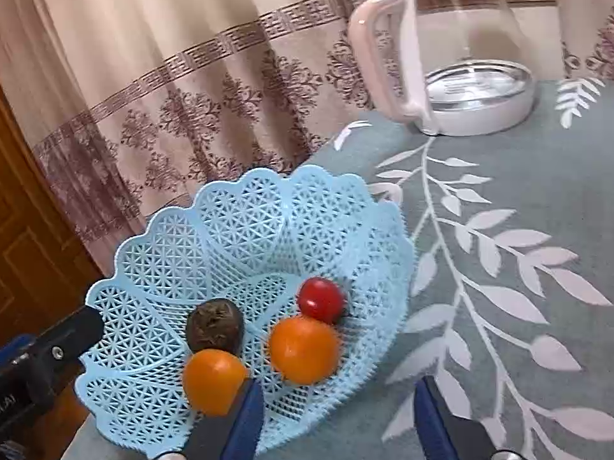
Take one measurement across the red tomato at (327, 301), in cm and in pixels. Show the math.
True span ≈ 2.9 cm
Opposite edges: (298, 290), (345, 308)
Span in the image = √((345 - 298)² + (308 - 290)²) = 50 px
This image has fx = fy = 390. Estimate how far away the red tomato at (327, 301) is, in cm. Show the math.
Depth = focal length × true span / span in the image = 390 × 2.9 / 50 = 22.6 cm
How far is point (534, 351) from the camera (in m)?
0.182
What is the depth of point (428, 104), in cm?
35.6
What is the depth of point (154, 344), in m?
0.246
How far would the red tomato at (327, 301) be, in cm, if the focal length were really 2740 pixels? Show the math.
Depth = focal length × true span / span in the image = 2740 × 2.9 / 50 = 158.9 cm
